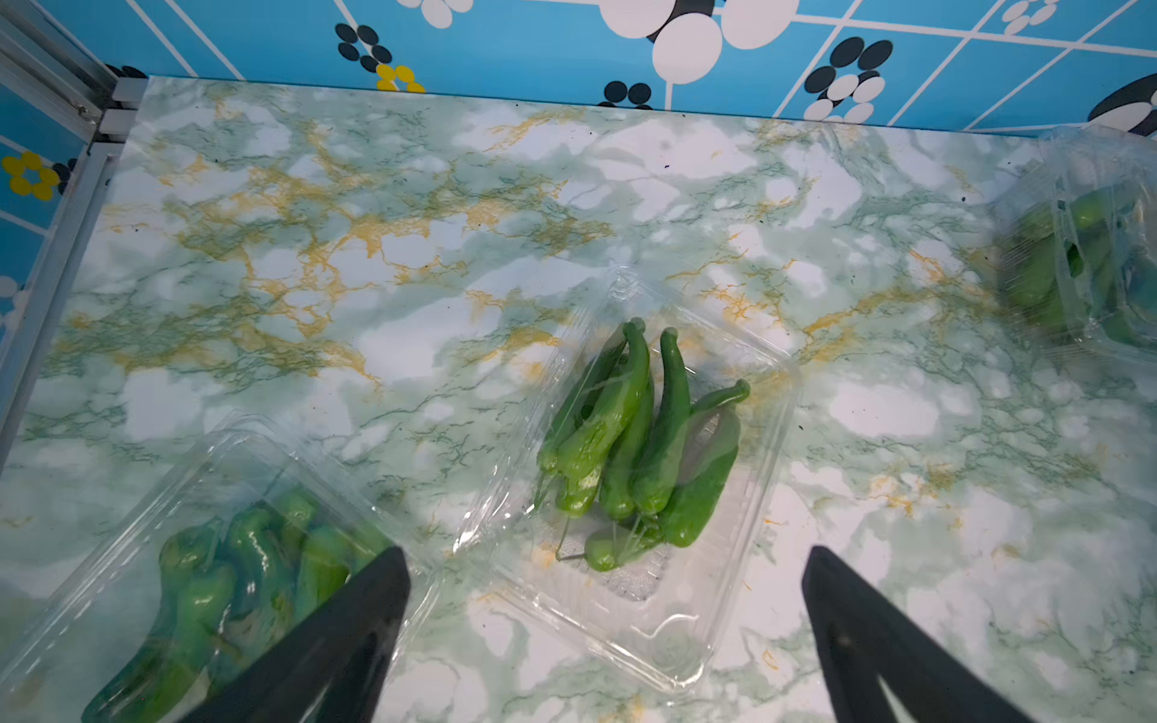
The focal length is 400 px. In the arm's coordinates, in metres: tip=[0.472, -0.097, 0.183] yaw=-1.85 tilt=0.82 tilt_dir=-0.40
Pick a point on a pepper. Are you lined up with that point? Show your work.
Pepper: pixel (652, 485)
Going straight down, the gripper lands at: (562, 522)
Offset right in the picture ≈ 0.045 m
Offset up in the picture ≈ 0.020 m
Picture right, in the arm's axes = (cos(yaw), sin(yaw)) = (cos(-1.85), sin(-1.85)) = (-0.276, -0.961)
Picture up, in the arm's axes = (-sin(yaw), cos(yaw)) = (0.961, -0.276)
Move = offset right × picture right + offset up × picture up = 0.045 × (-0.276, -0.961) + 0.020 × (0.961, -0.276) = (0.007, -0.049) m
New position = tip + move = (0.472, -0.097) + (0.007, -0.049) = (0.479, -0.146) m
Length of the move = √(0.007² + (-0.049)²) = 0.049 m
Lined up (within 0.02 m)? 0.049 ≥ 0.02, so no
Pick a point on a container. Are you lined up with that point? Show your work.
Container: pixel (645, 613)
Going straight down, the gripper lands at: (562, 522)
Offset right in the picture ≈ 0.051 m
Offset up in the picture ≈ -0.048 m
Picture right, in the arm's axes = (cos(yaw), sin(yaw)) = (cos(-1.85), sin(-1.85)) = (-0.276, -0.961)
Picture up, in the arm's axes = (-sin(yaw), cos(yaw)) = (0.961, -0.276)
Move = offset right × picture right + offset up × picture up = 0.051 × (-0.276, -0.961) + (-0.048) × (0.961, -0.276) = (-0.060, -0.036) m
New position = tip + move = (0.472, -0.097) + (-0.060, -0.036) = (0.412, -0.133) m
Length of the move = √((-0.060)² + (-0.036)²) = 0.070 m
Lined up (within 0.02 m)? 0.070 ≥ 0.02, so no
